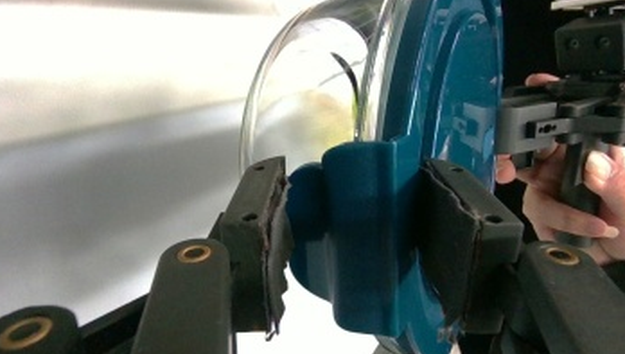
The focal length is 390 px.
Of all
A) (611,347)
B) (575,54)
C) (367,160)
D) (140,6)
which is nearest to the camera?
(611,347)

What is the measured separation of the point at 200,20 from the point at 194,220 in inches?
6.50

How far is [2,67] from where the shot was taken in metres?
0.201

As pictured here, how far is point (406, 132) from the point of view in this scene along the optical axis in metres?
0.097

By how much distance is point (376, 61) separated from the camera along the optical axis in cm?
10.7

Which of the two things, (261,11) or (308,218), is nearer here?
(308,218)

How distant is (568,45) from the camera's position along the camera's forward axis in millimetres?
239

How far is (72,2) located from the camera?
24.1 cm

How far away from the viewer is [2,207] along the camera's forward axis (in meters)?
0.192

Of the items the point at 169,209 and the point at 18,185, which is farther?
the point at 169,209

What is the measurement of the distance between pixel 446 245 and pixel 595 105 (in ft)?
0.582

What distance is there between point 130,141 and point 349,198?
204 millimetres

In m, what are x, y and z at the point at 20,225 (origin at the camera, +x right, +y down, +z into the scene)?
(-0.145, 0.024, 0.195)

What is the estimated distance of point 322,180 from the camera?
0.102 m

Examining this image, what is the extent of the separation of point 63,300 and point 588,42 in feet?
1.060

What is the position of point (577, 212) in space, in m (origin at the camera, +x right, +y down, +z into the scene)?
(0.173, 0.023, 0.251)

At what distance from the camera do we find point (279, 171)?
101 mm

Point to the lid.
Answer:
(439, 97)
